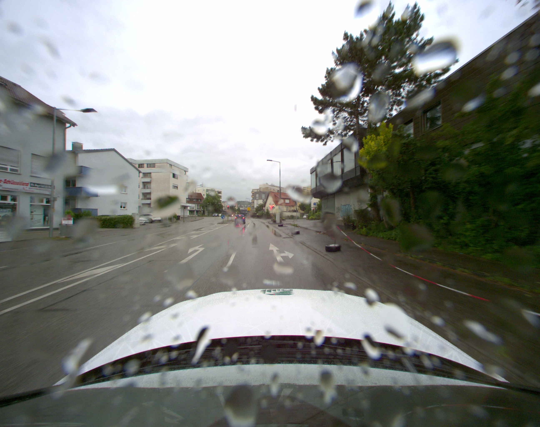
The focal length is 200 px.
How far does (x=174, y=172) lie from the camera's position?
53.7 m

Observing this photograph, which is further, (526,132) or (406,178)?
(406,178)

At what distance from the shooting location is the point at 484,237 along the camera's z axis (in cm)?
636

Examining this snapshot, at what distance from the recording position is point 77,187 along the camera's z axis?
83.2 ft

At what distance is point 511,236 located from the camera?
7014 mm

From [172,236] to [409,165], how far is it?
44.5 ft

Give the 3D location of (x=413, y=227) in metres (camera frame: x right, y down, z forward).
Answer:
(6.55, 0.73, 9.50)

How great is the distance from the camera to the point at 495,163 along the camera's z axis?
5528 mm

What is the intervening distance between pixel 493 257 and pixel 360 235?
234 inches

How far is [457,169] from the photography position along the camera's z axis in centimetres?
748

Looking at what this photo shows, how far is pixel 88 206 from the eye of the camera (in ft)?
89.1

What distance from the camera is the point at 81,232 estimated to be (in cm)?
1500

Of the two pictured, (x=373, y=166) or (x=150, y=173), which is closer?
(x=373, y=166)

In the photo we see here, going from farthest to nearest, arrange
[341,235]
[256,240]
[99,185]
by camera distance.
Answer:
[99,185] → [341,235] → [256,240]

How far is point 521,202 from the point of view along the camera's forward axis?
5.18 metres

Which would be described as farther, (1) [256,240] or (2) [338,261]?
(1) [256,240]

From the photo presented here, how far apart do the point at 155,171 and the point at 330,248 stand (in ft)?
183

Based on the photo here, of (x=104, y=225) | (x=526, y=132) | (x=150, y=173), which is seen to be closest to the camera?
(x=526, y=132)

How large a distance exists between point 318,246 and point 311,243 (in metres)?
0.87

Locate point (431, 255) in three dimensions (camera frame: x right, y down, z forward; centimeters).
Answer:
(456, 123, 586)

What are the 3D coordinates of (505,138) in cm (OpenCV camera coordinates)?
(597, -187, 521)

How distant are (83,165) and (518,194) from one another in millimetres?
38402

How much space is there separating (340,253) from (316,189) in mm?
18544
